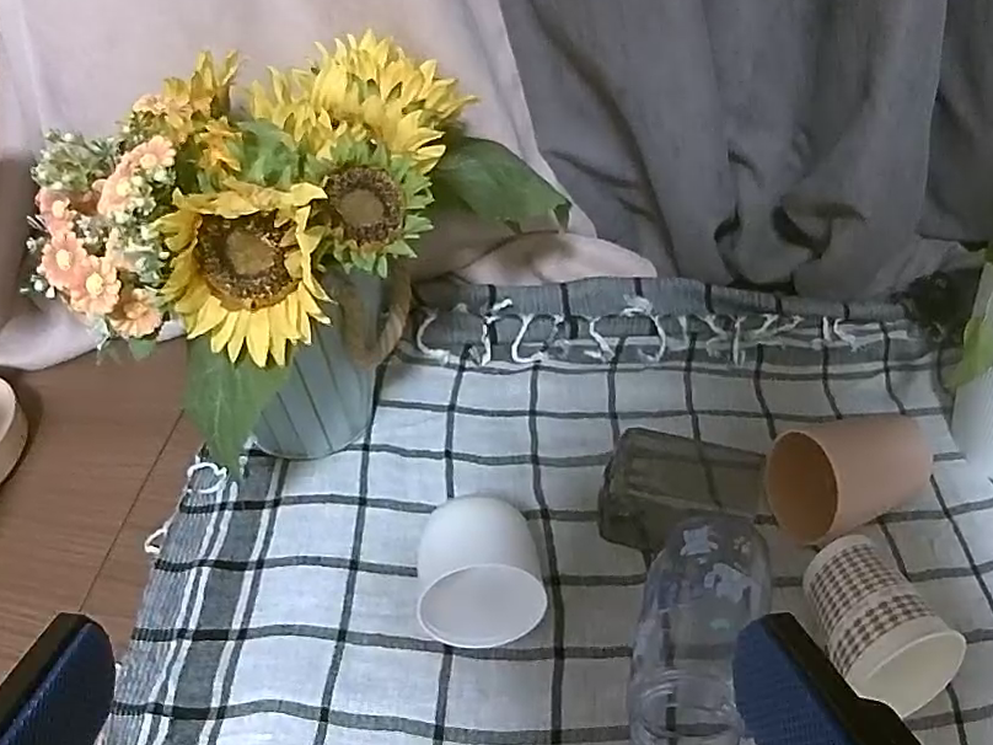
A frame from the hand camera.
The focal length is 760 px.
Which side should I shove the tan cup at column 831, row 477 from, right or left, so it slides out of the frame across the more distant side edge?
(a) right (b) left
a
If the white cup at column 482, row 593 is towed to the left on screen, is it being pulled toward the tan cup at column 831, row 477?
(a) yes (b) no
b
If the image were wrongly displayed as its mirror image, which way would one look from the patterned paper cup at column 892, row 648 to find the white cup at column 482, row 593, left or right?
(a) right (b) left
a
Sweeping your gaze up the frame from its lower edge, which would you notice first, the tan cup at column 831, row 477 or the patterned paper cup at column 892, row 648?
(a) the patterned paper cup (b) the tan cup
a
